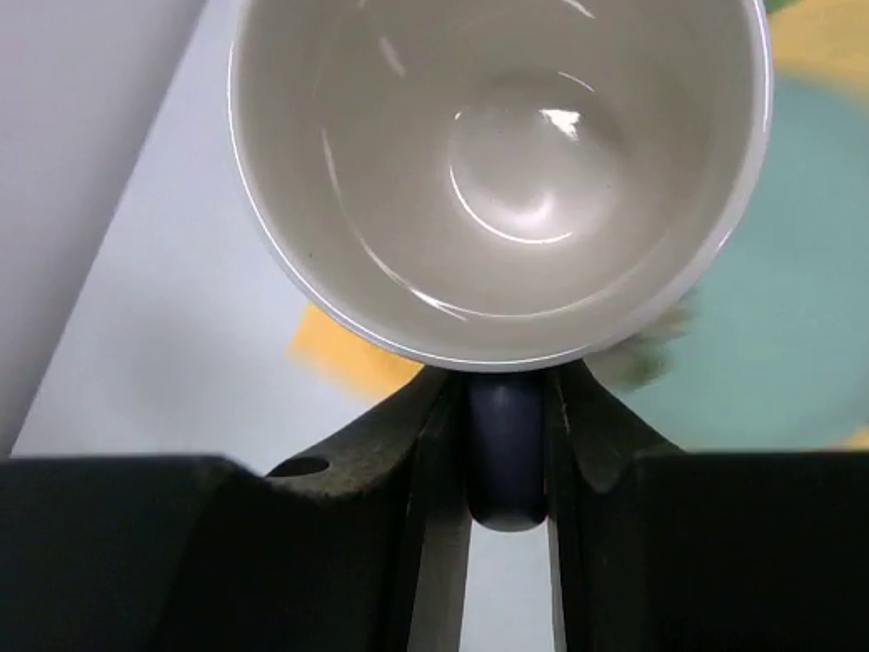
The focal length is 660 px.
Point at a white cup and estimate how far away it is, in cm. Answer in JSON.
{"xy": [501, 77], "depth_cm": 14.3}
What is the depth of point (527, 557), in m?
0.360
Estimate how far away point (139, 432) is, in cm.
51.7
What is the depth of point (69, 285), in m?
0.606
